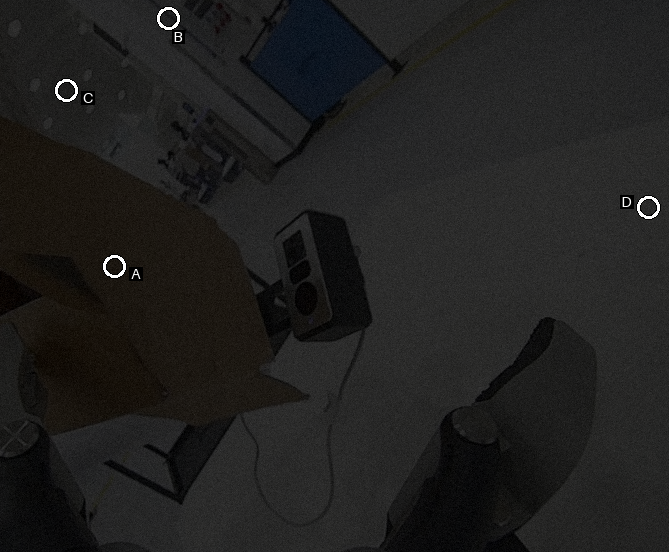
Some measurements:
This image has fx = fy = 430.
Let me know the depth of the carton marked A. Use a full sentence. The distance between the camera and the carton marked A comes out to 0.12 m.
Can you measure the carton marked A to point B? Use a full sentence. A straight line from the carton marked A to point B would be 4.07 m long.
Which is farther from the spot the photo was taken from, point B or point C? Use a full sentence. Between point B and point C, the more distant from the lens is point C.
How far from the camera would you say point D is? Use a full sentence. In camera coordinates, point D has a depth of 0.34 m.
